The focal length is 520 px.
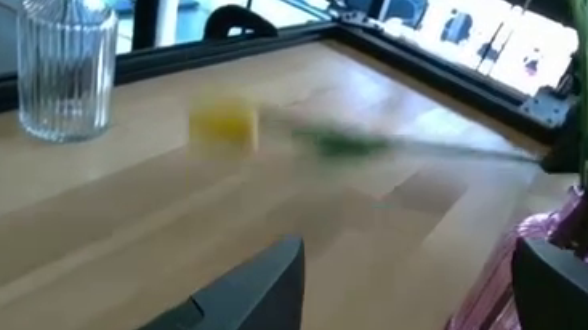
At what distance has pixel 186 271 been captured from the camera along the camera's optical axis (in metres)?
0.31

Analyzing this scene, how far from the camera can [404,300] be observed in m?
0.33

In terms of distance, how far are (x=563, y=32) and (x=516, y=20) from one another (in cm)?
9.0

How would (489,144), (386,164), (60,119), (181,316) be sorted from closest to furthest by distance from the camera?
(181,316), (60,119), (386,164), (489,144)

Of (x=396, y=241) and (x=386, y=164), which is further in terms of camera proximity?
(x=386, y=164)

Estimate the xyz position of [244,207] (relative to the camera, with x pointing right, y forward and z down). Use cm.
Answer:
(-3.4, 37.6, 3.0)

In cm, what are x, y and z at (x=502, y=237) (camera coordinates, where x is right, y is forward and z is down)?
(17.7, 42.5, 6.2)

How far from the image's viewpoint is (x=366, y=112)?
57.3 centimetres

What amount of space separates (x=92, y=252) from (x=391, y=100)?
1.367 ft

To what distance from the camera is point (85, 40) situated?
360 millimetres

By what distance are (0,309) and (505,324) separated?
0.826ft

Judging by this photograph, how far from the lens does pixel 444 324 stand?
0.32 meters

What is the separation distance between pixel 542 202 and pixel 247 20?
0.39 meters

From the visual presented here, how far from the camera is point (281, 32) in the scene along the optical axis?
67.6 centimetres

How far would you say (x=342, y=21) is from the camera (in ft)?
2.54

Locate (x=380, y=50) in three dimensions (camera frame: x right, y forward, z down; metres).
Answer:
(0.125, 0.737, -0.164)

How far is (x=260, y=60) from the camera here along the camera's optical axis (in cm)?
62.2

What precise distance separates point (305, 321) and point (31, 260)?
15.2 cm

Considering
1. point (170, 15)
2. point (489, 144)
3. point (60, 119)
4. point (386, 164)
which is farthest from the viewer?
point (170, 15)

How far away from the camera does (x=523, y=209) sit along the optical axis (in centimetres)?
47.5

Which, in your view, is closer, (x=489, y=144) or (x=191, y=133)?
(x=191, y=133)

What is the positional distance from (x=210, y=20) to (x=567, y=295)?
597 millimetres

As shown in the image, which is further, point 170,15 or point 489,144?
point 170,15
